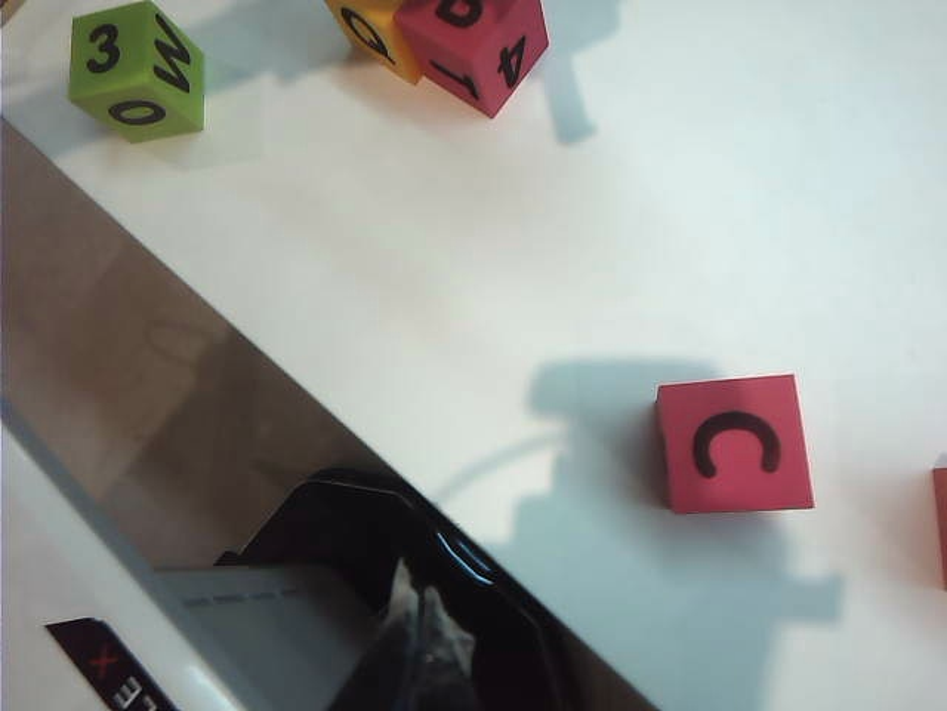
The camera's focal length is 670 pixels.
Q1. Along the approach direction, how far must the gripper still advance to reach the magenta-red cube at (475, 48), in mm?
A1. around 282 millimetres

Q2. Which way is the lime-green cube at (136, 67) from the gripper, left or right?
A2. left

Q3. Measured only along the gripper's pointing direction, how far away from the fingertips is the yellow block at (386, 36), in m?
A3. around 0.311 metres

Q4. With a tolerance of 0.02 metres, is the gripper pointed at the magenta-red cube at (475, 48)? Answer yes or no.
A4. no

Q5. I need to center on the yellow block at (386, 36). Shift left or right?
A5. left

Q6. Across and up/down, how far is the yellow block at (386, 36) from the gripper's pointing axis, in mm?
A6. left 45 millimetres and up 40 millimetres

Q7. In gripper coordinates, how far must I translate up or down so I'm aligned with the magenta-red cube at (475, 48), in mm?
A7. up 38 millimetres

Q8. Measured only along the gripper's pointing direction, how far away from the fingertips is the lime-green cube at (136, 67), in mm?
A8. around 320 millimetres

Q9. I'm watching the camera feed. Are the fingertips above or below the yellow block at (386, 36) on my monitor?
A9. below

